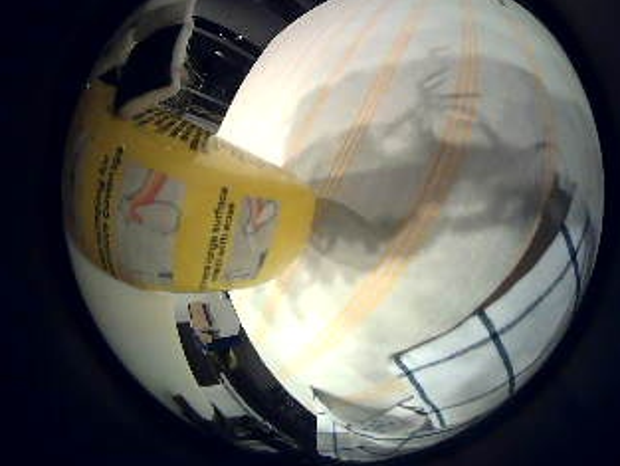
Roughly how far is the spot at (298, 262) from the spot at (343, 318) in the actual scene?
approx. 57 millimetres
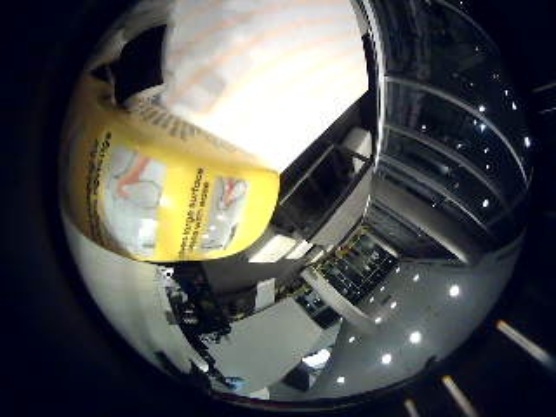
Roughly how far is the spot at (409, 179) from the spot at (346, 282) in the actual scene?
approx. 4272 millimetres
